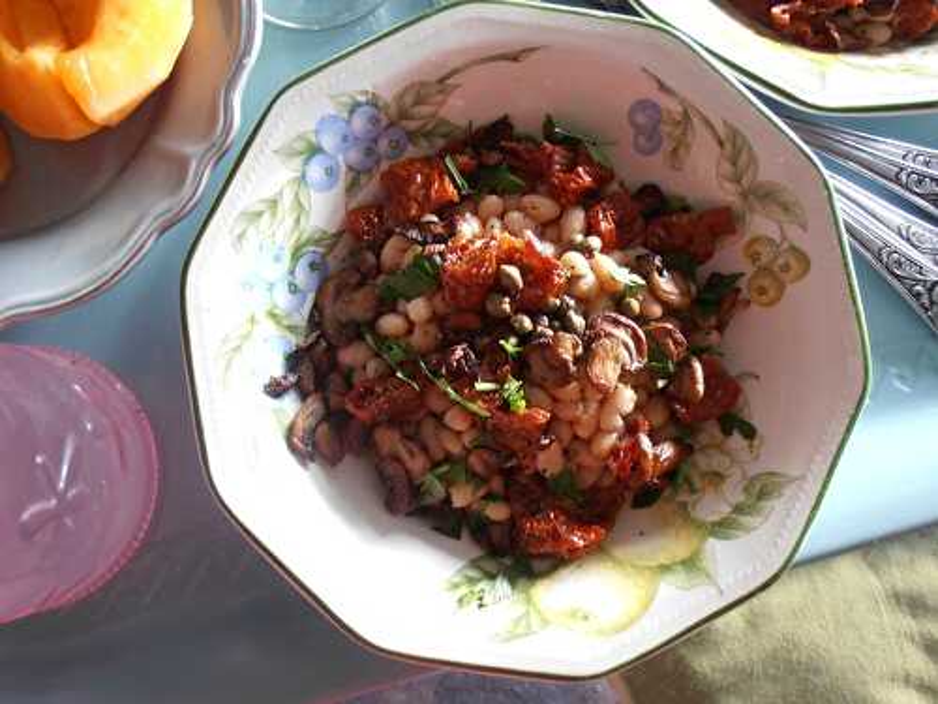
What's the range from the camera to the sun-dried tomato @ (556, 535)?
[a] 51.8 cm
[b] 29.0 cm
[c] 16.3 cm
a
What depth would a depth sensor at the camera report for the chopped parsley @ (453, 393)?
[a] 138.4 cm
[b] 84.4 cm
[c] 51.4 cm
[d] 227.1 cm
c
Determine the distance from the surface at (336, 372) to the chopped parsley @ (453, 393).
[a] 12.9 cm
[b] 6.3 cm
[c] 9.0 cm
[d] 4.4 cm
d
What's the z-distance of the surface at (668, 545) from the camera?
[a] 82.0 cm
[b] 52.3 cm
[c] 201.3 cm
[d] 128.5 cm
b
